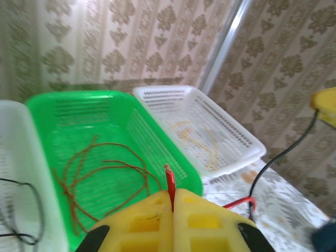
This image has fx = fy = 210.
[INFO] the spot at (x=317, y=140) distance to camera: 61.4 cm
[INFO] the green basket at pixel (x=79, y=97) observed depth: 50.2 cm
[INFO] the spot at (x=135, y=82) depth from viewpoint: 65.7 cm
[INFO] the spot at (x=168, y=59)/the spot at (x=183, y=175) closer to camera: the spot at (x=183, y=175)
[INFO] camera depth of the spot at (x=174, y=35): 63.3 cm
